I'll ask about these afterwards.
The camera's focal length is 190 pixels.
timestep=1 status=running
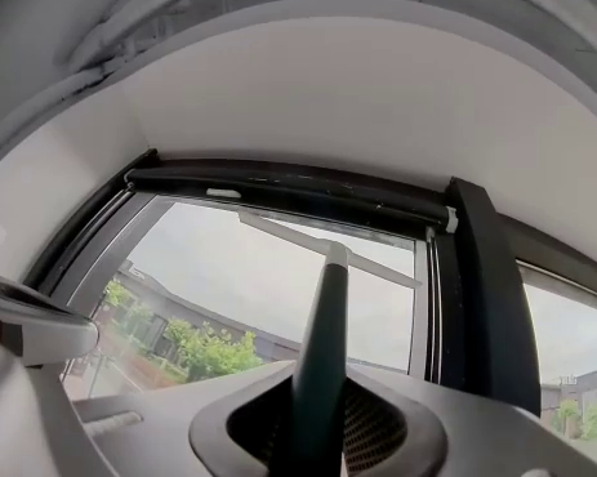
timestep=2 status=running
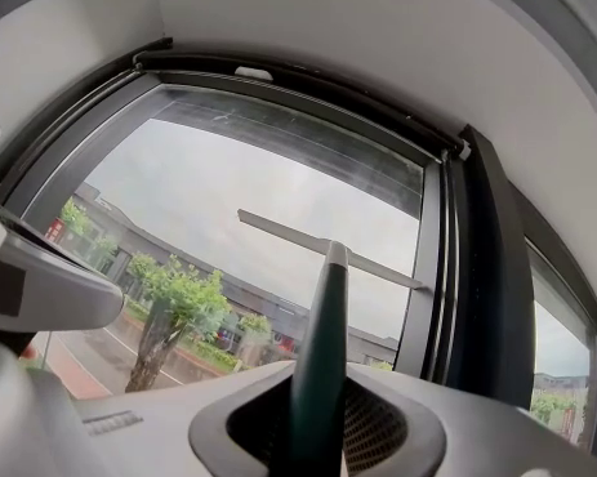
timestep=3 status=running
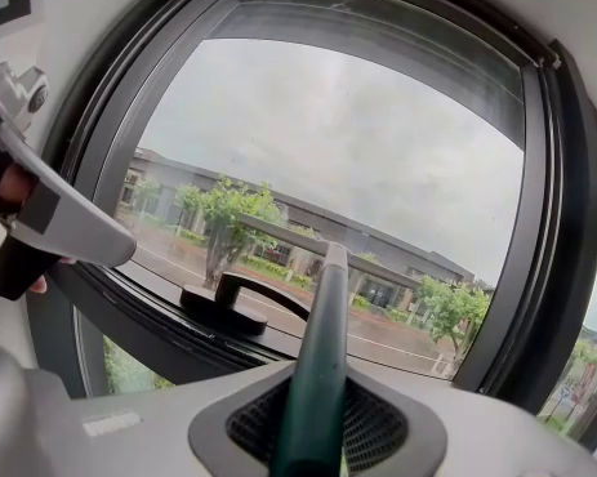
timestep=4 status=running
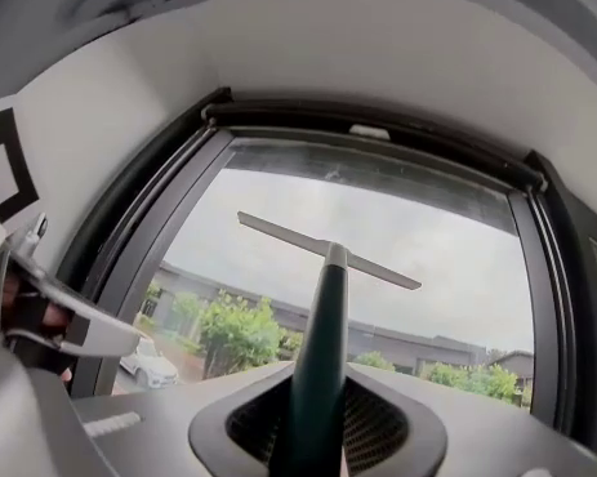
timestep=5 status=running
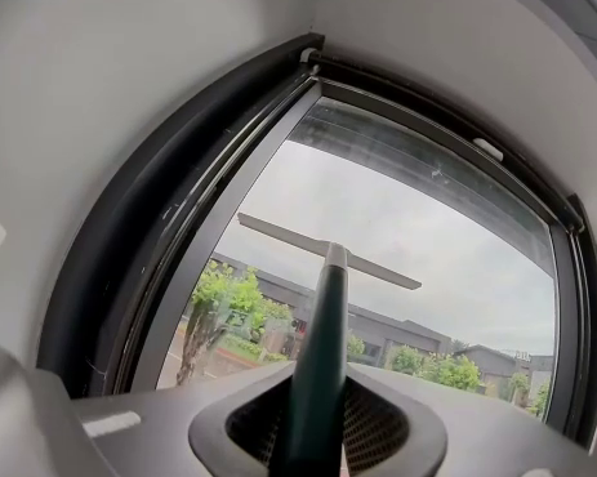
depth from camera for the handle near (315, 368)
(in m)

Approximately 0.076 m.

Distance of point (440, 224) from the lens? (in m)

Approximately 0.314 m.

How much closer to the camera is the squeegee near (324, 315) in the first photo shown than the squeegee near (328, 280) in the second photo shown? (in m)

0.021 m.

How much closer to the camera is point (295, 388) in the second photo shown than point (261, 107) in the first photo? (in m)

0.318 m.

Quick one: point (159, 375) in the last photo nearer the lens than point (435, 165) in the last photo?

Yes.

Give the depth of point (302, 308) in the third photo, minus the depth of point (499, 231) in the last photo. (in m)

-0.110 m.

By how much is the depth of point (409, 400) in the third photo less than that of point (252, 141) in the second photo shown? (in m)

0.326 m.

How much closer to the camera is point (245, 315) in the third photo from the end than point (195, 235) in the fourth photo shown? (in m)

0.177 m.

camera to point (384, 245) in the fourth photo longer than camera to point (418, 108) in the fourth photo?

No.

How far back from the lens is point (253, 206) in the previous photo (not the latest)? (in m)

Approximately 0.421 m.

